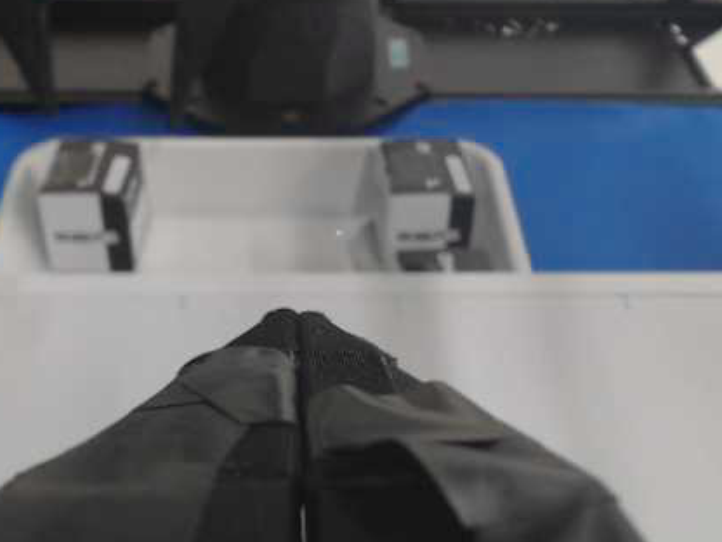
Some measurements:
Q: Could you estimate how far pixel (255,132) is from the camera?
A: ~71.7 centimeters.
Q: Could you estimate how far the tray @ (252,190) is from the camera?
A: ~66.4 centimeters.
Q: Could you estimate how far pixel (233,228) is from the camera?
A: ~65.4 centimeters.
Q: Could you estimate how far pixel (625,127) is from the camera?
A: ~76.8 centimeters.
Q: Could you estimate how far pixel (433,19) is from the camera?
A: ~90.1 centimeters.
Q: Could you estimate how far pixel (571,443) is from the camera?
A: ~42.9 centimeters.
